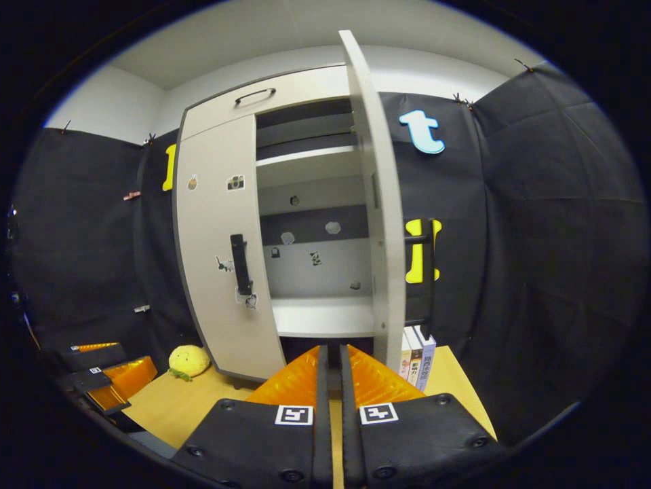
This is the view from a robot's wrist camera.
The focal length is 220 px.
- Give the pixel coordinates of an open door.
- <383, 204>
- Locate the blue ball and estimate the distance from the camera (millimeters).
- I can't see the blue ball here.
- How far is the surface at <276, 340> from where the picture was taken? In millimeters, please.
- 491 millimetres from the camera.
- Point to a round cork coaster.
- I don't see a round cork coaster.
